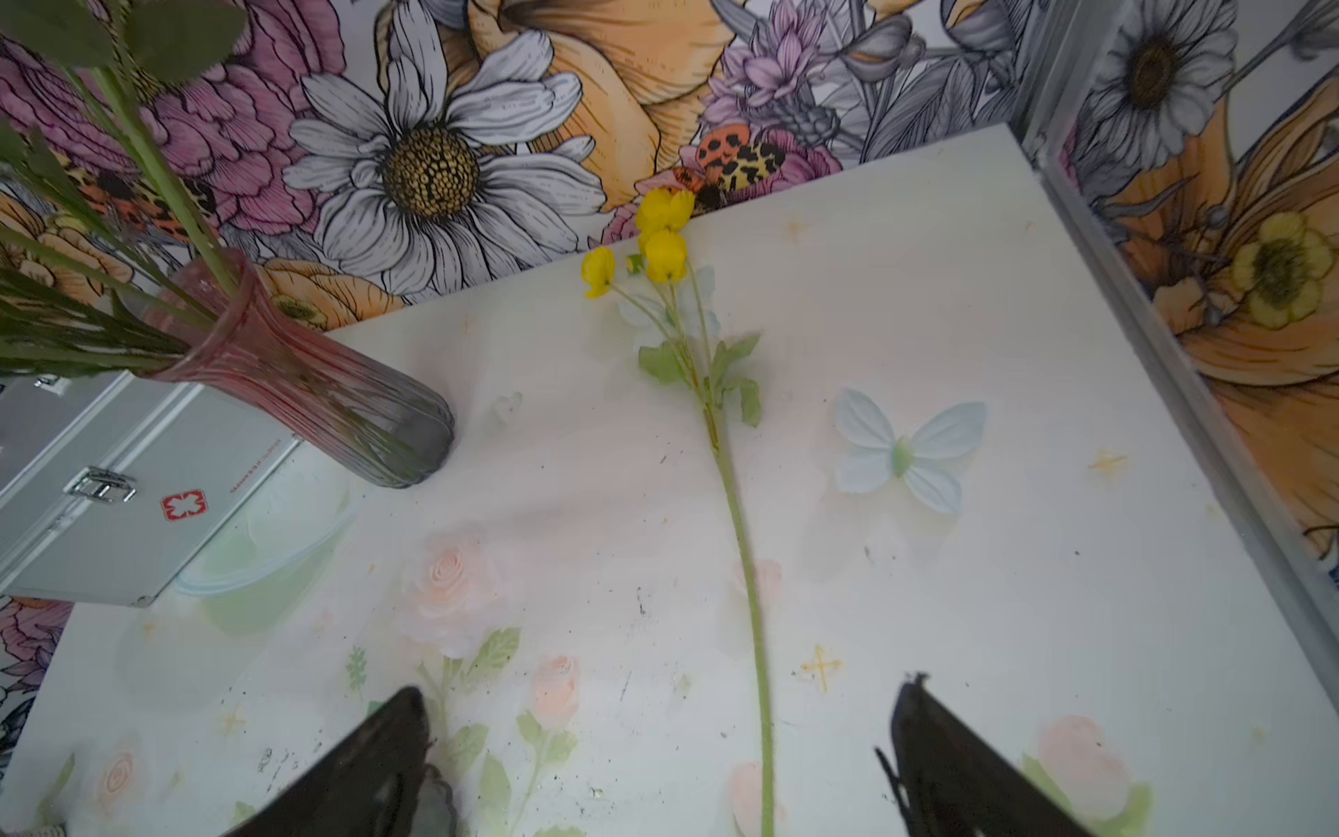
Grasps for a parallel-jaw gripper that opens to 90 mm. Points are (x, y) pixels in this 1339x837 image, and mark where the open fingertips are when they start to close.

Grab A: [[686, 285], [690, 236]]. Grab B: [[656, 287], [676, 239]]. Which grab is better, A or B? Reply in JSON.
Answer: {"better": "B", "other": "slips"}

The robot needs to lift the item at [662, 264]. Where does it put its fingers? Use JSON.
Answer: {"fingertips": [[672, 294], [679, 231]]}

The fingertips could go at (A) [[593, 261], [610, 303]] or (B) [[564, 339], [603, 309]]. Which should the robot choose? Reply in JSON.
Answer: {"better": "A", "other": "misses"}

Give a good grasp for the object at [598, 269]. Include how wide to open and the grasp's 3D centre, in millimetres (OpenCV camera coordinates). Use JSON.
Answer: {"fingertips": [[579, 282], [633, 272]], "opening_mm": 59, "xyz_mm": [-53, -152, 482]}

